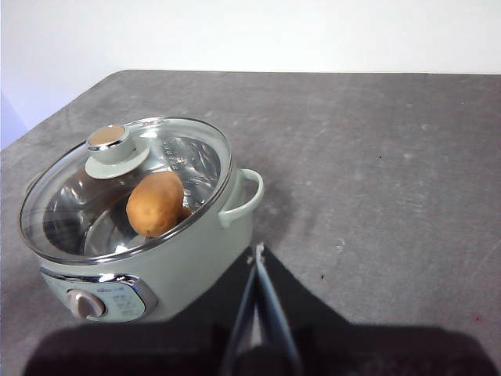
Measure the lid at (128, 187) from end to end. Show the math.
Real span ≈ 23.4 cm
Endpoints: (21, 226), (229, 151)
Span in the image = sqrt((229 - 21)^2 + (226 - 151)^2) = 221 px
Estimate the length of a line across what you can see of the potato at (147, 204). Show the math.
Real span ≈ 6.4 cm
Endpoints: (127, 204), (182, 204)
Span in the image = 182 - 127 = 55 px
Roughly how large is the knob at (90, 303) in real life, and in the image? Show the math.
Real span ≈ 3.2 cm
Endpoints: (69, 303), (102, 303)
Span in the image = 102 - 69 = 33 px
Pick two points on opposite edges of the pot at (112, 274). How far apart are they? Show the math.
Real span ≈ 23.6 cm
Endpoints: (53, 291), (229, 144)
Span in the image = sqrt((229 - 53)^2 + (291 - 144)^2) = 229 px
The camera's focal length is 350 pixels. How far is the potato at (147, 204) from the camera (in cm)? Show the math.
Distance = focal length * real span / span in the image = 350 * 6.4 / 55 = 40.7 cm
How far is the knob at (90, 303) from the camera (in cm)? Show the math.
Distance = focal length * real span / span in the image = 350 * 3.2 / 33 = 33.9 cm
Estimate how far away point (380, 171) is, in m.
0.53
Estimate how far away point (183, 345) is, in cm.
5.3
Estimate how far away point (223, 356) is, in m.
0.07
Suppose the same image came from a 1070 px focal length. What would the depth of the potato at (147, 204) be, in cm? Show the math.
Distance = focal length * real span / span in the image = 1070 * 6.4 / 55 = 124.5 cm
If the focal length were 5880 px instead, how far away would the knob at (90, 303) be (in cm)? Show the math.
Distance = focal length * real span / span in the image = 5880 * 3.2 / 33 = 570.2 cm
